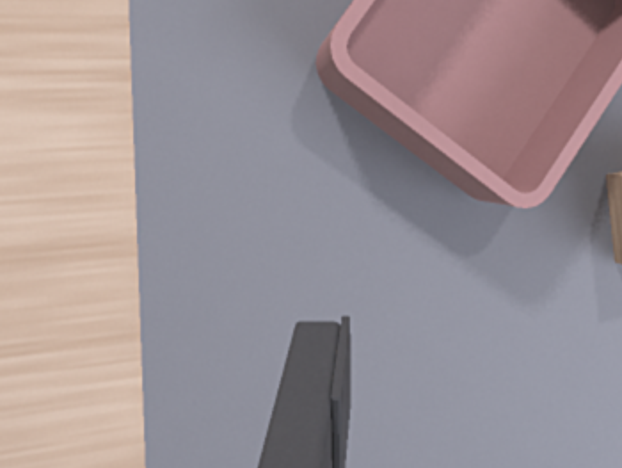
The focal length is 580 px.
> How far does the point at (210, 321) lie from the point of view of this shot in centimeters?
27.8 cm
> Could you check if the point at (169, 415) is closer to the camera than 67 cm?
yep
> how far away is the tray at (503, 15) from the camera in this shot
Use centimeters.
27.4 cm
